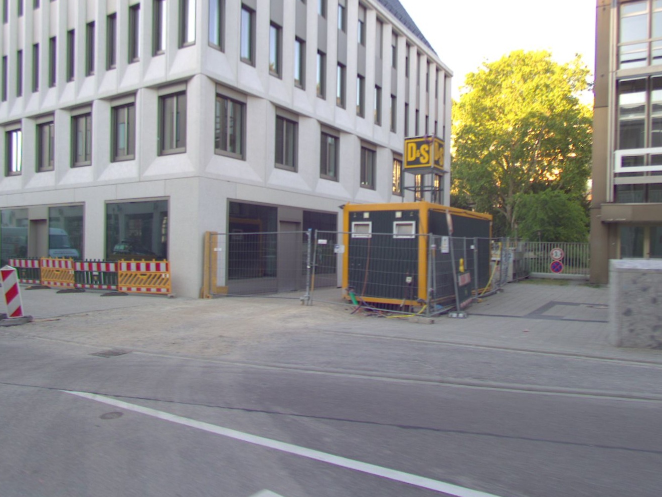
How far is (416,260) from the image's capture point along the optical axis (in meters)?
12.7

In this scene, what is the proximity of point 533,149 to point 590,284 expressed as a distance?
1662 inches

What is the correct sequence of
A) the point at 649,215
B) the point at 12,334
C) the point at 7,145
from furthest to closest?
the point at 7,145, the point at 649,215, the point at 12,334

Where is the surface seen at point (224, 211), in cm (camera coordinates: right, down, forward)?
(-334, -112, 1563)

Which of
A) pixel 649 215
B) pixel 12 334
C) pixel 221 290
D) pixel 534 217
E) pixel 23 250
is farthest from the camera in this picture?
pixel 534 217

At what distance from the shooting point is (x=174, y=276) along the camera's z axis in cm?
1531

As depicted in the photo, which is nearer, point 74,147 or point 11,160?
point 74,147

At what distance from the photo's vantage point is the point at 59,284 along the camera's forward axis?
1743 cm

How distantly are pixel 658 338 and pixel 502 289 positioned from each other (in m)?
10.8

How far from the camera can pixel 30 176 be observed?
804 inches

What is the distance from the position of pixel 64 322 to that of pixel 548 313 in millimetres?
11669

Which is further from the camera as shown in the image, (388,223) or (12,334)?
(388,223)

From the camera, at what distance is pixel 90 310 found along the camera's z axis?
1233cm

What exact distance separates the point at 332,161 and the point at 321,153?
59.0 inches

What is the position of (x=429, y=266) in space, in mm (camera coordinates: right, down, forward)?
(2505, 442, 12594)

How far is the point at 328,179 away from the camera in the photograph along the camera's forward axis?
2132cm

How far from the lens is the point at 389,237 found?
12.9 meters

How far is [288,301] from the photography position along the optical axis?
15.1 m

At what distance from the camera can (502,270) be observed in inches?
724

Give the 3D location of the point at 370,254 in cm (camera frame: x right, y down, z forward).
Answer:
(107, 16, 1327)

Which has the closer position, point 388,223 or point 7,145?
point 388,223

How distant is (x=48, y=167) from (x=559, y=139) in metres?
49.0

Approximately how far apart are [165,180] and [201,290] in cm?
361
